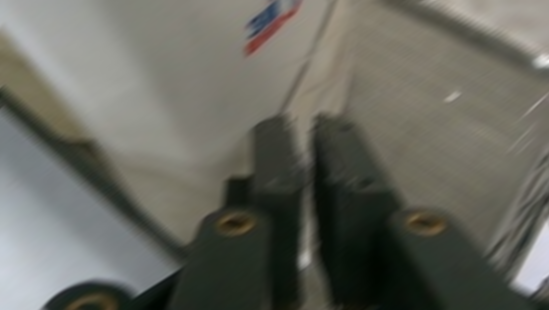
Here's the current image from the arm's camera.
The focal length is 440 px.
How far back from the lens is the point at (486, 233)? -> 6.0 in.
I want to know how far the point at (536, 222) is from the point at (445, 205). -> 1.2 in.
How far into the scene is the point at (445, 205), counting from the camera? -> 6.2 in.
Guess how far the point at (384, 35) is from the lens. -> 7.5 in.
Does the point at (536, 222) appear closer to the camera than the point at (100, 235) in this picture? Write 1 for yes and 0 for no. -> 1
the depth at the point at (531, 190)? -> 6.1 in.
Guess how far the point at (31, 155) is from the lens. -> 6.9 in.
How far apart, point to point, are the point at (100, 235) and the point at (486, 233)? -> 5.3 in.
